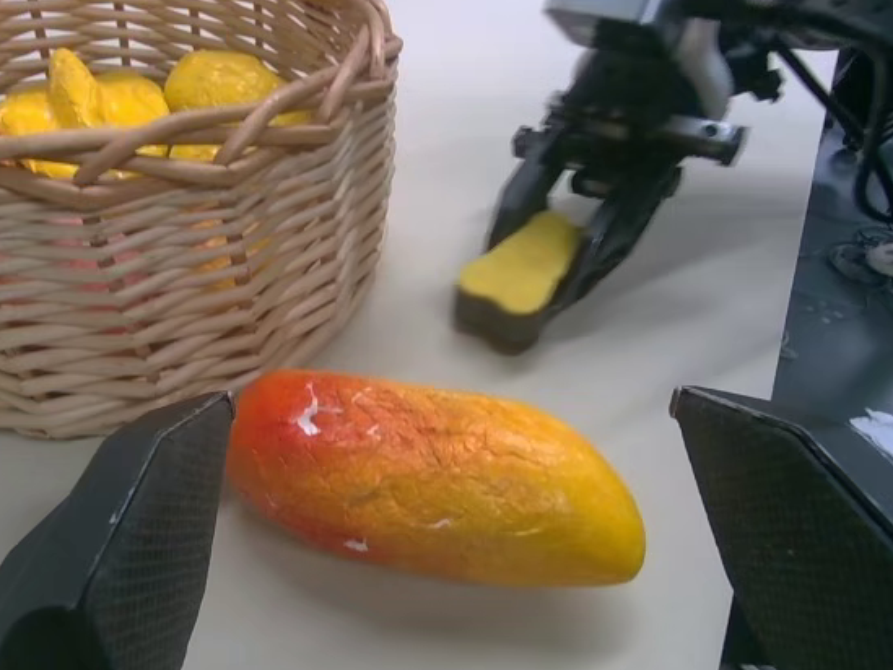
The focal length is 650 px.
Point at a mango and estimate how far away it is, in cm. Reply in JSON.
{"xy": [409, 477], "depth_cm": 15.8}
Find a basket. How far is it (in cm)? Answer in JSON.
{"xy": [51, 306], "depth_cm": 17.2}
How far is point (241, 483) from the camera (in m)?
0.177
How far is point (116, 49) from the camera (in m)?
0.298
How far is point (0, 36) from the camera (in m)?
0.264
